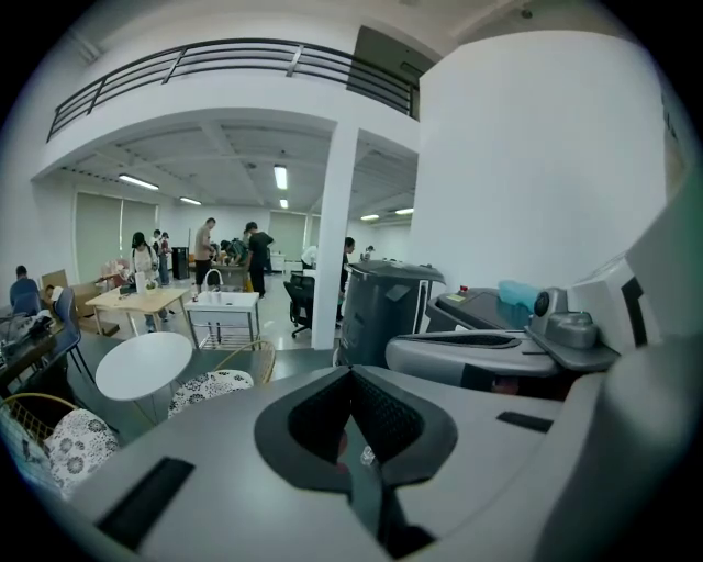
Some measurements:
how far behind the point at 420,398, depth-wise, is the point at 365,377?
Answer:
The point at 365,377 is farther by 2.8 centimetres.
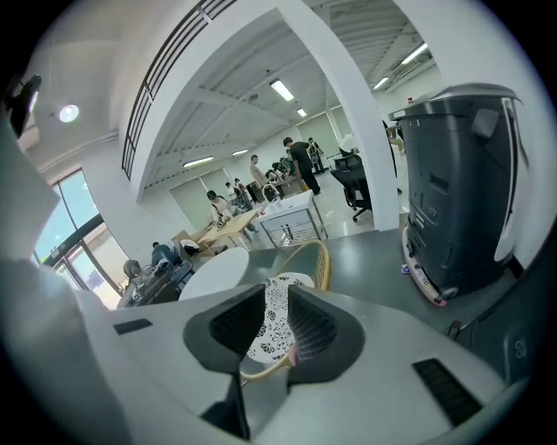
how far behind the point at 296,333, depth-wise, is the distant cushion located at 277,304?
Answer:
The distant cushion located at 277,304 is farther by 47.8 centimetres.
